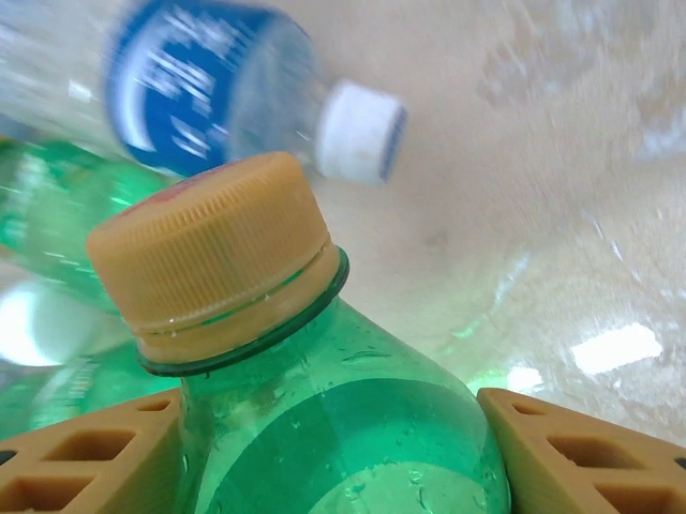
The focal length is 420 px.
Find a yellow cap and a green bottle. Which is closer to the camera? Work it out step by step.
Yellow cap: pixel (210, 262), depth ~ 5.5 cm
Green bottle: pixel (60, 187), depth ~ 15.6 cm
Compare the depths: 5.5 < 15.6
Closer: yellow cap
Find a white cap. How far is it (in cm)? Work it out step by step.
Location: (360, 129)
Endpoints: (345, 179), (372, 90)
Span in the image = sqrt((372 - 345)**2 + (179 - 90)**2) = 93 px
True span ~ 2.9 cm
Depth = focal length * true span / span in the image = 420 * 2.9 / 93 = 13.1 cm
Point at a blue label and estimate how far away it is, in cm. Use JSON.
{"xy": [182, 53], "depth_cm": 12.1}
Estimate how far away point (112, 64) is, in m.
0.129
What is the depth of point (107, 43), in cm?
13.4
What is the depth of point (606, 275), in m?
0.155
